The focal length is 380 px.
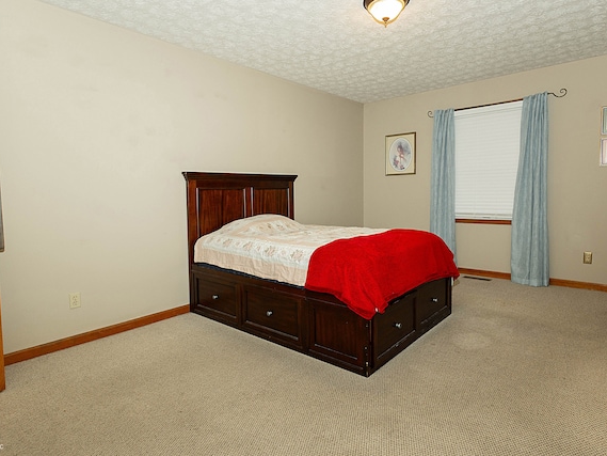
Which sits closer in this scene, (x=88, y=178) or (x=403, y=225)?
(x=88, y=178)

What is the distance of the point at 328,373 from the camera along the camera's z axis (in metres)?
2.42

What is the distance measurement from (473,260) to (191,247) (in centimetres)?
371

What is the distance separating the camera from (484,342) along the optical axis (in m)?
2.85

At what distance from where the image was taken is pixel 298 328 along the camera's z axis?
2741mm

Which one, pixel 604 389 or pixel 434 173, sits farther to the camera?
pixel 434 173

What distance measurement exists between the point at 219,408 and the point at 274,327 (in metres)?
0.92

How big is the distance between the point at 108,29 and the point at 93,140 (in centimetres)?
92

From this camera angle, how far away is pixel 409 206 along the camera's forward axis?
5668 mm

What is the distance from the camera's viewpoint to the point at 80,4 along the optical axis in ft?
9.11

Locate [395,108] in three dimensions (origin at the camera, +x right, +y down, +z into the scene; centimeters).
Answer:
(137, -179, 565)

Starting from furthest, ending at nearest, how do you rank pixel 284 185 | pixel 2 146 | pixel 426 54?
1. pixel 284 185
2. pixel 426 54
3. pixel 2 146

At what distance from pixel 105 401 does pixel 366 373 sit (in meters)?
1.52

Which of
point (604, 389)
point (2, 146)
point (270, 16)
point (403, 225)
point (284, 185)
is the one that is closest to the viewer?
point (604, 389)

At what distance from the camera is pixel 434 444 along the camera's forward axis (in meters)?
1.71

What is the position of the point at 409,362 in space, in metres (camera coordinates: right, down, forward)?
(0.71, 0.91, 2.54)

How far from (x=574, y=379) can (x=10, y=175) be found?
385 centimetres

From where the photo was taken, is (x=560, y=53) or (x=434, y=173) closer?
(x=560, y=53)

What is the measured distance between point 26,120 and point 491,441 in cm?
341

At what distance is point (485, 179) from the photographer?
4967 mm

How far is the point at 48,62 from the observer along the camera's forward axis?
275 cm

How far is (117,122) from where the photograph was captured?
10.3 ft

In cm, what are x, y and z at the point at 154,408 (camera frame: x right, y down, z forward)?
(-81, 97, 205)
